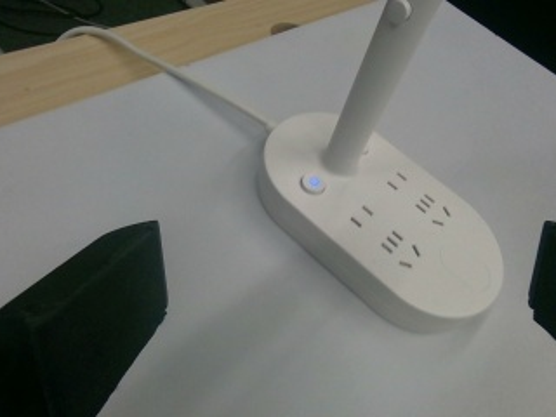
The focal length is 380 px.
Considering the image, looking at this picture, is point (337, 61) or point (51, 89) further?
point (337, 61)

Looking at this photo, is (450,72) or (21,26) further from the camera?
(21,26)

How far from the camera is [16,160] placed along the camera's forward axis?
0.247 meters

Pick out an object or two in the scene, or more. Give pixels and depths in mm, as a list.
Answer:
- small button [315, 183]: 236 mm

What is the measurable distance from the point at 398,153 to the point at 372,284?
105mm

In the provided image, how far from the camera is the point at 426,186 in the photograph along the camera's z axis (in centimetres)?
25.5

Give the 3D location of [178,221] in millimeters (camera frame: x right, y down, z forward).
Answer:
(-62, 8, 241)

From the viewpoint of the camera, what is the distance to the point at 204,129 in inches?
11.38

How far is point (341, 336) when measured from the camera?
0.712 feet

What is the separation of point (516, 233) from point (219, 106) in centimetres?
26.1

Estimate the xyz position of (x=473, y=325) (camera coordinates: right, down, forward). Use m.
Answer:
(0.128, 0.077, 0.235)

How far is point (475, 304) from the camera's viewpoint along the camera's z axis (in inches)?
8.22

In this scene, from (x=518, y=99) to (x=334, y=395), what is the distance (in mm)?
385

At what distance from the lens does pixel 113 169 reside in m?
0.255

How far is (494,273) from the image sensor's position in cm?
22.4

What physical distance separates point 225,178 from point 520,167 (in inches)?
10.80

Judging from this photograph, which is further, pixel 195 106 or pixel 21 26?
pixel 21 26

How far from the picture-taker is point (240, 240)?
0.792 ft
